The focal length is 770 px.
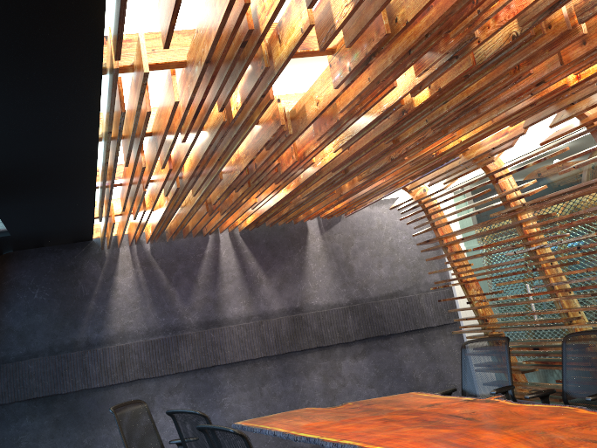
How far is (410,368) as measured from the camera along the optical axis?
419 inches

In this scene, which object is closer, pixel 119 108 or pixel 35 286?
pixel 119 108

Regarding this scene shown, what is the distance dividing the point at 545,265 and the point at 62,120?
16.7ft

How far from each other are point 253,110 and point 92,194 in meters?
2.73

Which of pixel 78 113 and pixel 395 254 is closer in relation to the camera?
pixel 78 113

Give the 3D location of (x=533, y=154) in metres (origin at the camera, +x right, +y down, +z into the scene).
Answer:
(2.01, -0.61, 6.68)

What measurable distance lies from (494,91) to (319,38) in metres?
1.86

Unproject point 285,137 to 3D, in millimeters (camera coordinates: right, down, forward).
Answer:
(-87, -602, 5336)

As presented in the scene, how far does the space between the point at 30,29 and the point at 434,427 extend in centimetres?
409

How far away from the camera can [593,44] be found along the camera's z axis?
175 inches

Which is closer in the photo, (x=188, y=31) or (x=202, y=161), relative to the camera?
(x=188, y=31)

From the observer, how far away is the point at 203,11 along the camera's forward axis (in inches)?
130

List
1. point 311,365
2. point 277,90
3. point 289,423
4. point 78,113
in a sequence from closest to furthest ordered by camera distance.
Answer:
1. point 78,113
2. point 277,90
3. point 289,423
4. point 311,365

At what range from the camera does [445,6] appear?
11.1 feet

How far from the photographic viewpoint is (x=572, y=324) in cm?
745

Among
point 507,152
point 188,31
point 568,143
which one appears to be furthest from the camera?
point 507,152

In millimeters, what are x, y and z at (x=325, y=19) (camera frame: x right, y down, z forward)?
(127, -940, 3465)

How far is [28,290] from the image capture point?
9.51 meters

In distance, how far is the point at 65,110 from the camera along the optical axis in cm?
418

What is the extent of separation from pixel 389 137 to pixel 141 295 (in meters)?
5.05

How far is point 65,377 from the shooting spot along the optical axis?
9462 millimetres

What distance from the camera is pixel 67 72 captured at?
360cm

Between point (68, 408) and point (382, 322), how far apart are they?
4.15 m
